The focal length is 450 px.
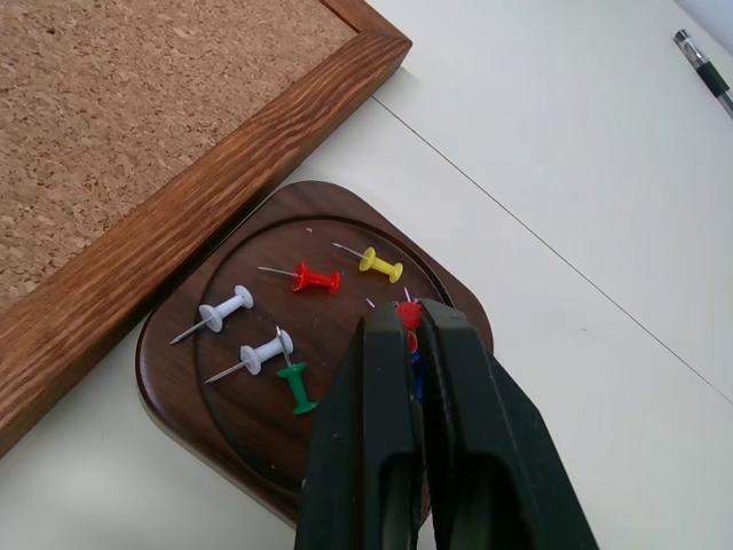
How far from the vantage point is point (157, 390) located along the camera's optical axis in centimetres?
10.4

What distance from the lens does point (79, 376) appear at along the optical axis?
0.10 m

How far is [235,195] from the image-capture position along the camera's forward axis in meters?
0.13

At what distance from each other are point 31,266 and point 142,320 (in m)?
0.03

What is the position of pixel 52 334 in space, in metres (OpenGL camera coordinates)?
(-0.066, -0.012, -0.095)

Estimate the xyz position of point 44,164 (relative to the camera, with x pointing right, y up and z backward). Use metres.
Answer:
(-0.078, 0.028, -0.110)

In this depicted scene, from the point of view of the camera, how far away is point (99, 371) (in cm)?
10.8

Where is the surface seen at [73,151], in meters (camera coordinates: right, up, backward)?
(-0.074, 0.032, -0.115)

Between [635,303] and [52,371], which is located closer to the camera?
[52,371]

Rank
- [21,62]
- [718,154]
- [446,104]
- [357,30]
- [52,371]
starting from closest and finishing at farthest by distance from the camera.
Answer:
[52,371] < [21,62] < [357,30] < [446,104] < [718,154]

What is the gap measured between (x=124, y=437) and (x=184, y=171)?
7.0 cm

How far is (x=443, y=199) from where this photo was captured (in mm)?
186

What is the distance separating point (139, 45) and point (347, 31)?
0.265ft

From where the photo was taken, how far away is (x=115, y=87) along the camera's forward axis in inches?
4.99

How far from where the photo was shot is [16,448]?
0.312 ft

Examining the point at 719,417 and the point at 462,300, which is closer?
the point at 462,300

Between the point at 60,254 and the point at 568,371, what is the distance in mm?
176

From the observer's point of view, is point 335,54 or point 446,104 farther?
point 446,104

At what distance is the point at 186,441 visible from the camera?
0.10 metres

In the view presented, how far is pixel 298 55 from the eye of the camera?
0.533ft

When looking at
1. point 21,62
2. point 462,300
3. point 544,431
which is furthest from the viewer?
point 462,300

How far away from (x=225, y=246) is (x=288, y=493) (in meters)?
0.07

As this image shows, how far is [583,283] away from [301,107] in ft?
0.48
